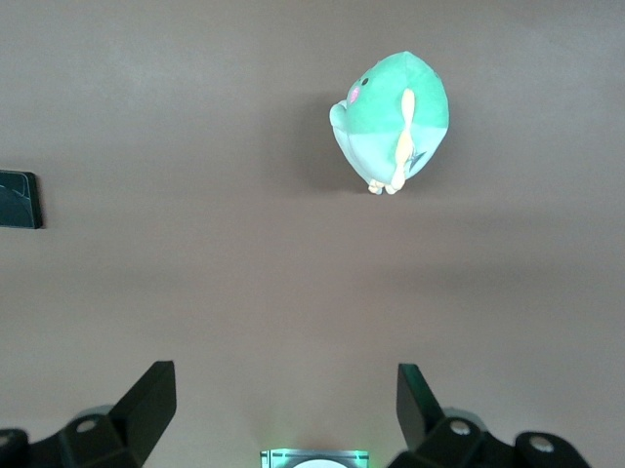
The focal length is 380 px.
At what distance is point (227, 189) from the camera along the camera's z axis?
0.552 m

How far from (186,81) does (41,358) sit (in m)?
0.527

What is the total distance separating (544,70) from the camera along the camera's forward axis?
1.640 ft

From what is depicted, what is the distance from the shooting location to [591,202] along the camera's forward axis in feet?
1.792

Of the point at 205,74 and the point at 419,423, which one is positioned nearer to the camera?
the point at 419,423

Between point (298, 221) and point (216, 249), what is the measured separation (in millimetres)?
133

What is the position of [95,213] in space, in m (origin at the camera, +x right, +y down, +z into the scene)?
(-0.332, -0.034, 0.566)

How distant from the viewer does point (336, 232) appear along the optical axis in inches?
22.31

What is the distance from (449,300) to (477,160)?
219 millimetres

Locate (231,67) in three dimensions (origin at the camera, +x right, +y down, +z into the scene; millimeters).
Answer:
(-112, -227, 507)

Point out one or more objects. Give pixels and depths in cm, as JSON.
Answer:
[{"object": "plush", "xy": [391, 117], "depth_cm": 35.0}, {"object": "phone", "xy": [18, 199], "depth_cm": 54.8}]

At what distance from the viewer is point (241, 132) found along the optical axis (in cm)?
53.0

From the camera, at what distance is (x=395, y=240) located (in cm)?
56.8

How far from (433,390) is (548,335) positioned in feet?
0.678

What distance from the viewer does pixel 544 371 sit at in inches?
24.61

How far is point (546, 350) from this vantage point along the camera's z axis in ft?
2.014

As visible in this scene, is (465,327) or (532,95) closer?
(532,95)

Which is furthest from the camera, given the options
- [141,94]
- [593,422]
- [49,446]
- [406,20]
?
[593,422]
